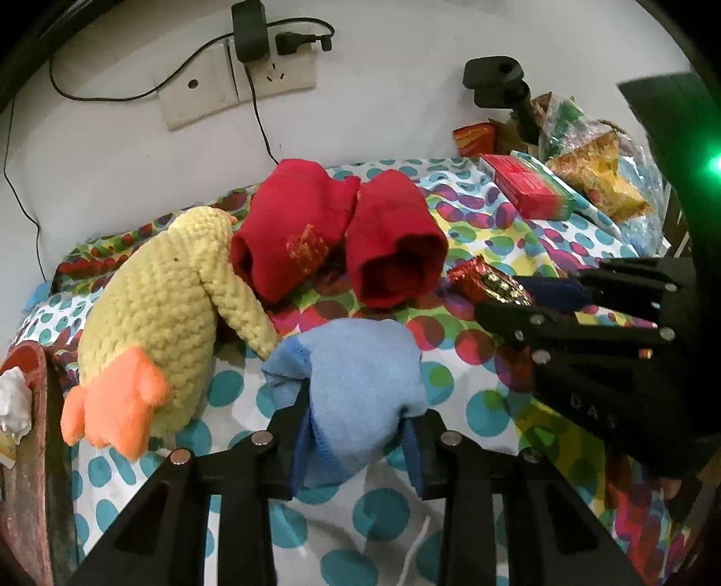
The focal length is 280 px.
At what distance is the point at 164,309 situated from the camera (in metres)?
0.09

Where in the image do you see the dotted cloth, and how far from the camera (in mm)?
[487,405], 120 mm

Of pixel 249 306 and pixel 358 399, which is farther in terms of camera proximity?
pixel 249 306

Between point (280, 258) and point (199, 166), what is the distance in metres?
0.22

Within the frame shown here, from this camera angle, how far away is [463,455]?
0.209ft

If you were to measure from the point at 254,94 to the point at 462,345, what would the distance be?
11.87 inches

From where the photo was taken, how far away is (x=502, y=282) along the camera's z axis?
14.4 cm

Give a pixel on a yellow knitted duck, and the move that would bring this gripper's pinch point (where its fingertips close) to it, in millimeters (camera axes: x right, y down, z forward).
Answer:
[152,325], offset (-79, -29, -43)

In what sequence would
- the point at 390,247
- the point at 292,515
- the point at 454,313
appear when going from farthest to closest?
the point at 454,313, the point at 390,247, the point at 292,515

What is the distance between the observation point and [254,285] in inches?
5.90

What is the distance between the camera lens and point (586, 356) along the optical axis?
7.0 cm

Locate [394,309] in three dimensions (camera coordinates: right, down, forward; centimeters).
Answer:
(2.3, -0.1, 16.6)

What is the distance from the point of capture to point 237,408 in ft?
0.43

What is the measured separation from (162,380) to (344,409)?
6.3 centimetres

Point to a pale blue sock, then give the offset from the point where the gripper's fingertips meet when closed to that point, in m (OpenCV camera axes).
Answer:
(355,374), offset (0.000, -0.014, -0.040)

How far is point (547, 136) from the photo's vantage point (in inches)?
10.27

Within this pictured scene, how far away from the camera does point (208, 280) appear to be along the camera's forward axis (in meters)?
0.12

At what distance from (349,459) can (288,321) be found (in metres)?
0.10

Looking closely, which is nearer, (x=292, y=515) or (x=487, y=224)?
(x=292, y=515)

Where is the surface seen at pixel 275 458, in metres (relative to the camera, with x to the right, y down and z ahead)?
(-0.022, 0.040, 0.066)
